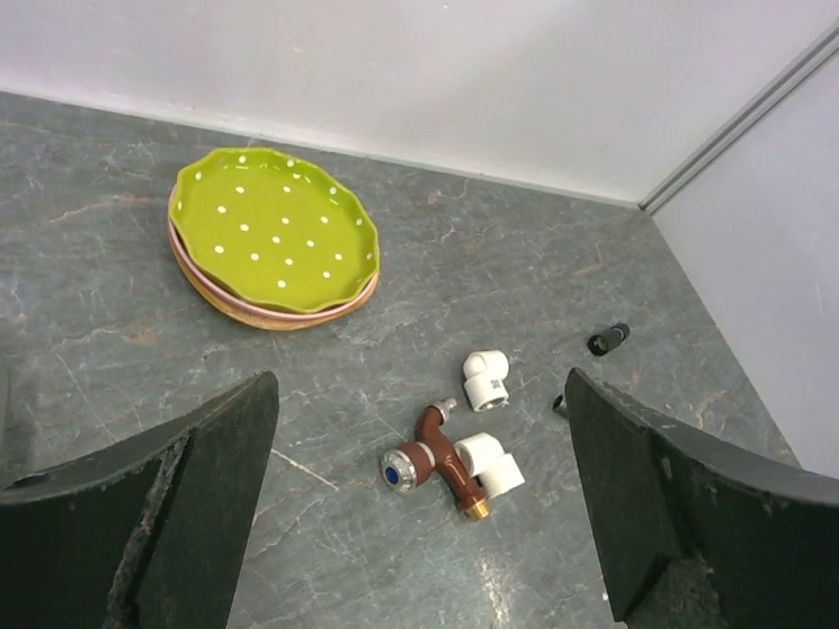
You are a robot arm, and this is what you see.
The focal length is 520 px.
After mirroring the image left-to-right, on which side of the gripper, left or right, would the white elbow fitting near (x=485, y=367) sit?

Left.

Which way, left or right, would I slide the gripper in a photo edit to move it away from the white elbow fitting?

Left.

In a coordinate system for this image where y increases upward, would the white elbow fitting get a lower y value than the reddish-brown faucet?

No.

